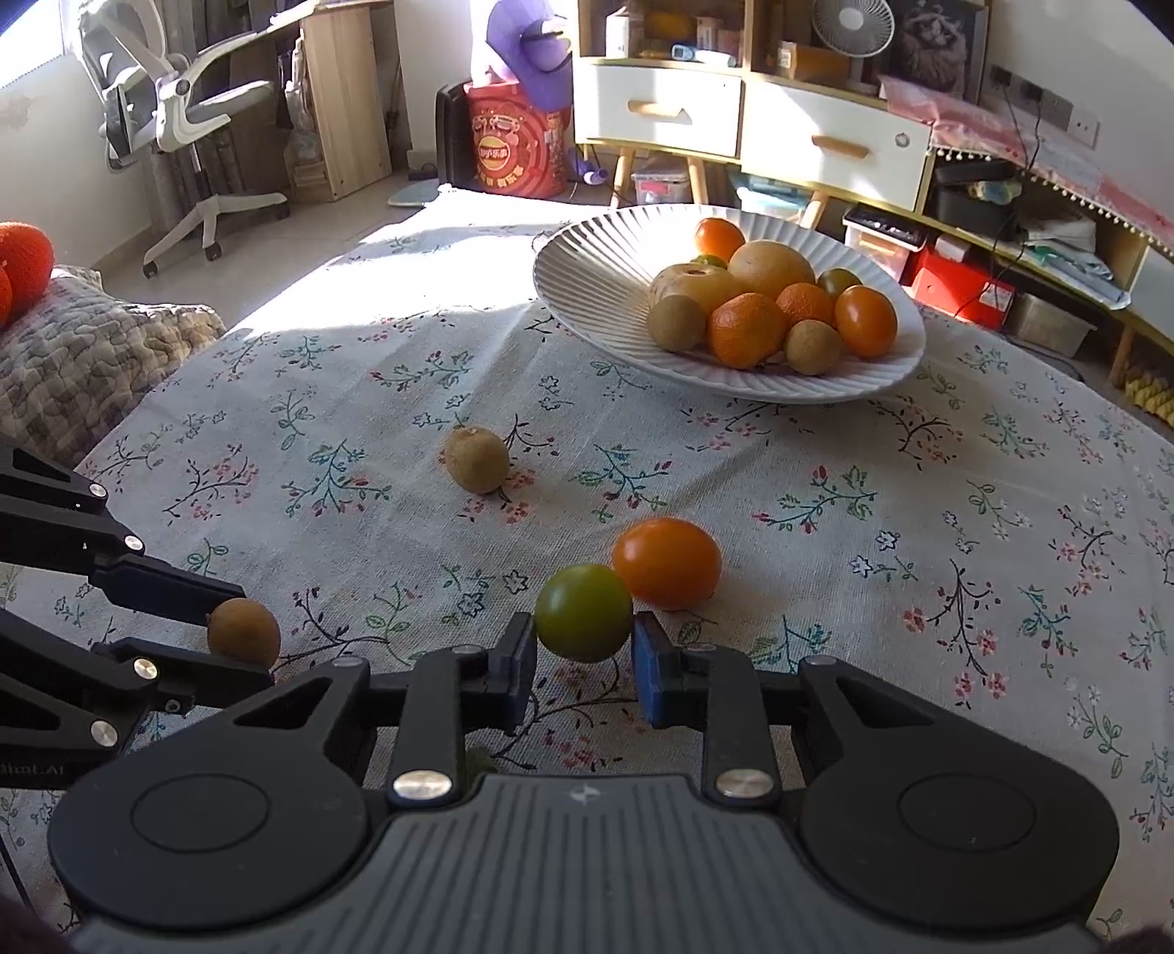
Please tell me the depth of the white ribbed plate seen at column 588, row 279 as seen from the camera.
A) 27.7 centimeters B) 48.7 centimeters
A) 27.7 centimeters
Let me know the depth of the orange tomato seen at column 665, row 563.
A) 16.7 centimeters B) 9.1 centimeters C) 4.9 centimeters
A) 16.7 centimeters
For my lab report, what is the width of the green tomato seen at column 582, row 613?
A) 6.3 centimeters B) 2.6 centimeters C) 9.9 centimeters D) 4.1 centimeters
B) 2.6 centimeters
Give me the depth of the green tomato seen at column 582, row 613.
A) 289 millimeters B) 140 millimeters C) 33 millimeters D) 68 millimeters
B) 140 millimeters
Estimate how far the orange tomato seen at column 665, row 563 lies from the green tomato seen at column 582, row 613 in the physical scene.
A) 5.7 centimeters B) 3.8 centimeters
B) 3.8 centimeters
